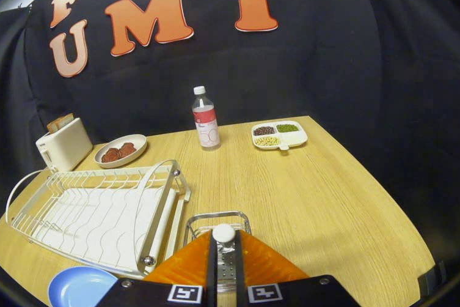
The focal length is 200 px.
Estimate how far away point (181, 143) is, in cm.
61.2
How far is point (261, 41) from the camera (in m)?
0.571
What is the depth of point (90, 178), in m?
0.475
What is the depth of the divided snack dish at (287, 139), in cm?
55.4
